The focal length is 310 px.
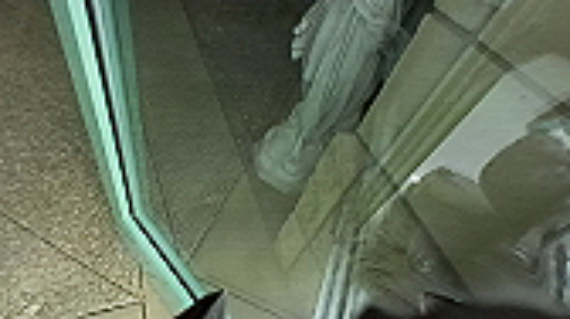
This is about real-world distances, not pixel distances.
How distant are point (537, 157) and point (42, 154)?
1568 mm

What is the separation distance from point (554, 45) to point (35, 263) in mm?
1413

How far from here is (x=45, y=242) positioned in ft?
3.630

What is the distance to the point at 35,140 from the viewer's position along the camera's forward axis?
4.195 ft

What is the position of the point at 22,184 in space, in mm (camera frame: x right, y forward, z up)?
(-1010, 1180, -98)

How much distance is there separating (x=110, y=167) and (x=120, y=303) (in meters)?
0.507

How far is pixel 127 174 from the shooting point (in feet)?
3.126

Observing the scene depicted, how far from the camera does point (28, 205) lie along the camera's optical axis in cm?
114.8

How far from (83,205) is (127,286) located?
36.7 cm

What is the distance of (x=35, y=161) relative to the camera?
1.238m

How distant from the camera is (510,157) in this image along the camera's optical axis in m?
0.195

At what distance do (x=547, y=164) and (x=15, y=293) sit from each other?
4.636ft

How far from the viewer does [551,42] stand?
0.167 metres

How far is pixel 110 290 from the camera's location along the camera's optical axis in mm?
1105

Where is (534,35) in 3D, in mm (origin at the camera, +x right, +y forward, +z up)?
(142, 173, 70)

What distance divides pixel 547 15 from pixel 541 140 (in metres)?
0.069

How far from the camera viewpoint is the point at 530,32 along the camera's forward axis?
17.5 cm

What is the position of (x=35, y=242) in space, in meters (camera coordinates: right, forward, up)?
(-0.893, 1.100, -0.299)
